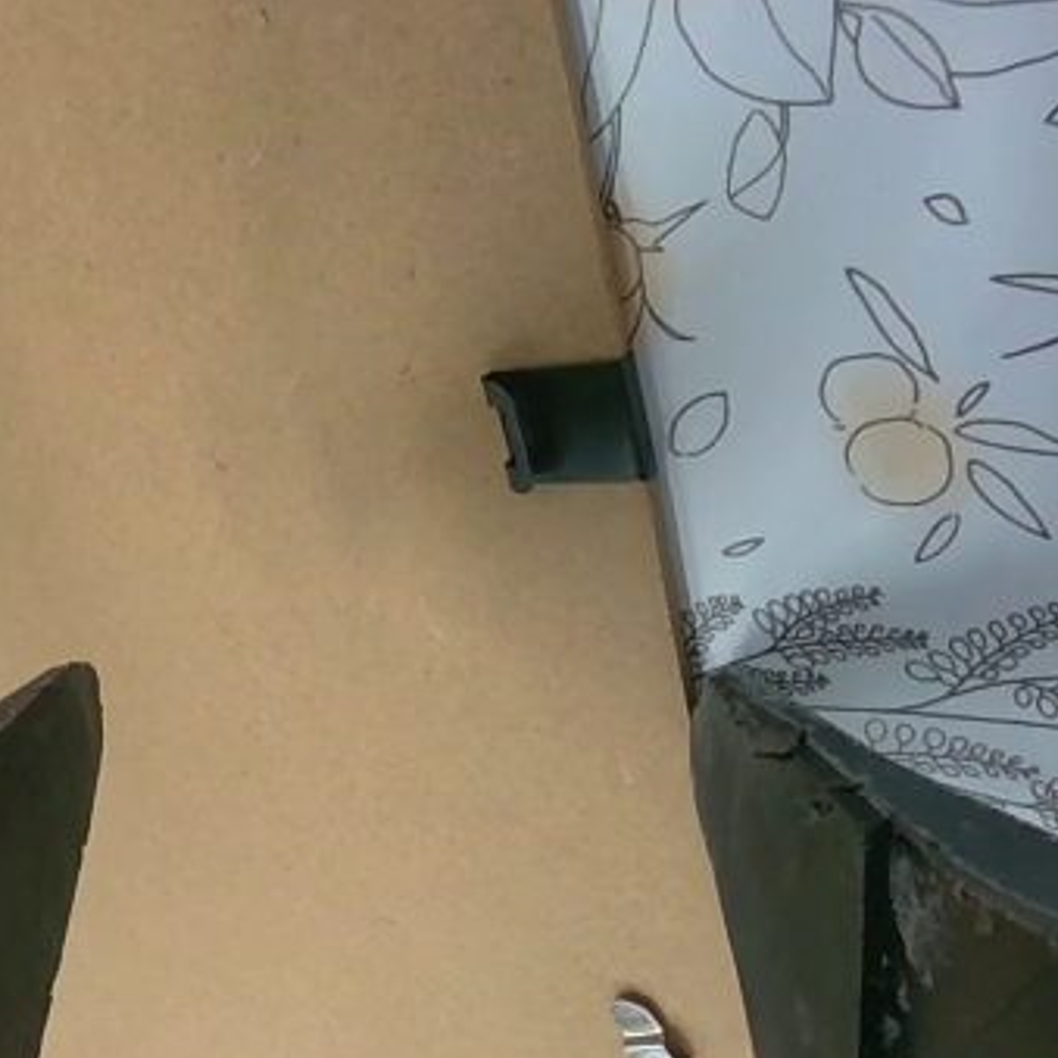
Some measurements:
Query: How wide is the black clip located at (572, 419) from the gripper's point of view?
(1) 1.3 inches
(2) 0.7 inches
(3) 2.6 inches
Result: (2) 0.7 inches
